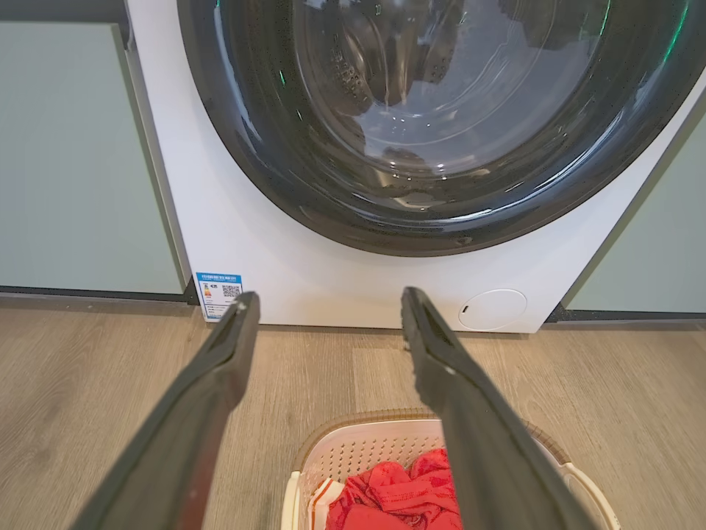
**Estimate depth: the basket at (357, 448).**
It's 42.1 centimetres away.

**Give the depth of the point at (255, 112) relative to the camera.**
I'd say 36.1 centimetres.

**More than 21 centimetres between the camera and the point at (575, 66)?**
yes

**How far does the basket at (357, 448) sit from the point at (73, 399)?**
That's roughly 44.4 centimetres.

